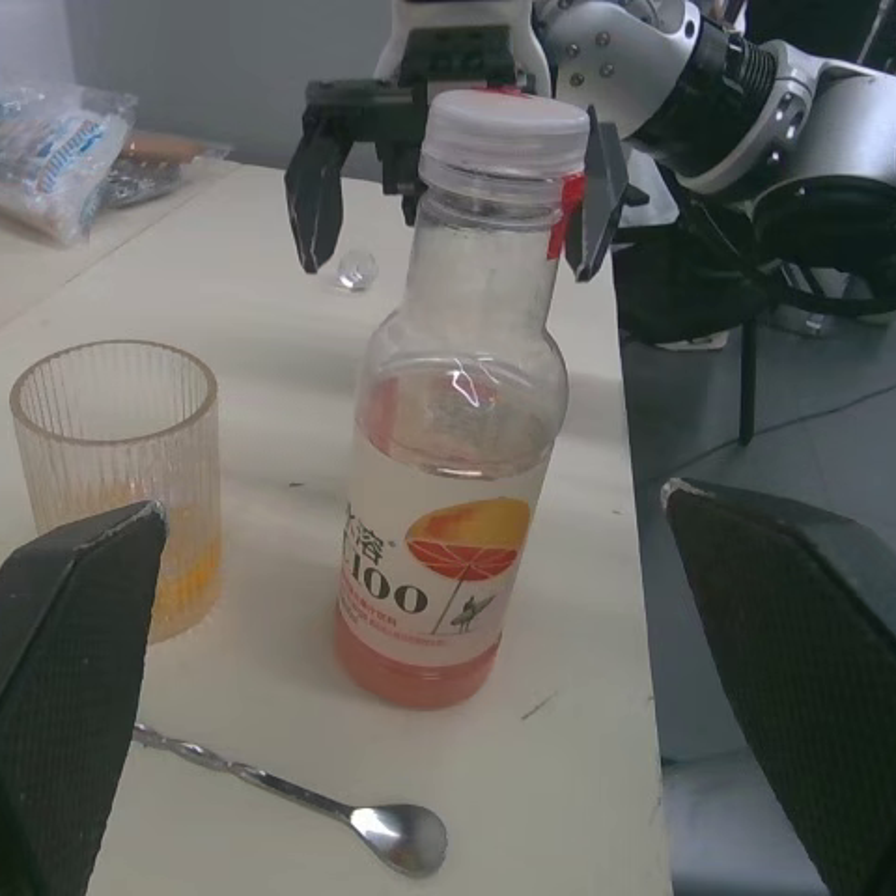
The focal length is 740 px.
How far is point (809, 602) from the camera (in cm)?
7.0
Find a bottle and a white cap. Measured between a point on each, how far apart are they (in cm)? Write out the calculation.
Bottle: at (463, 391), depth ≈ 19.6 cm
White cap: at (484, 131), depth ≈ 16.8 cm
Offset in the image plane ≈ 5.7 cm
Depth offset = 19.6 - 16.8 = 2.8 cm
Distance = √(offset in the image plane² + depth offset²) = √(5.7² + 2.8²) = 6.4 cm
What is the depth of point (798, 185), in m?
0.307
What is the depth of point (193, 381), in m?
0.271
